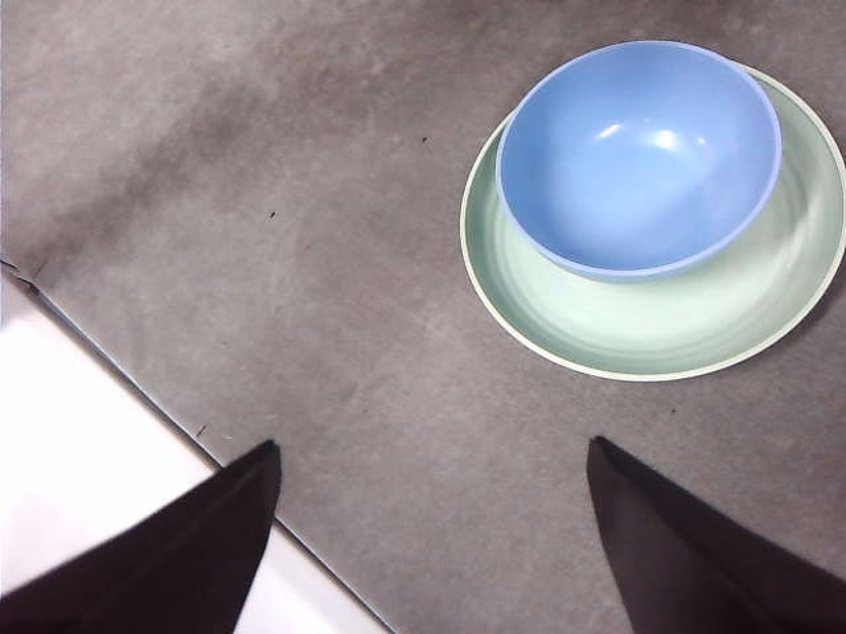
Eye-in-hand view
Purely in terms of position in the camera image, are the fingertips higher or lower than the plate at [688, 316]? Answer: lower
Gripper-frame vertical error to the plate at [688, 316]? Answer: 4.6 cm down
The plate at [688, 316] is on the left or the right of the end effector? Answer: right
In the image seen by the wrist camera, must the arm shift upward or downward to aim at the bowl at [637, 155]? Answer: up
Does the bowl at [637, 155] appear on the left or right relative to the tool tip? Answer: right
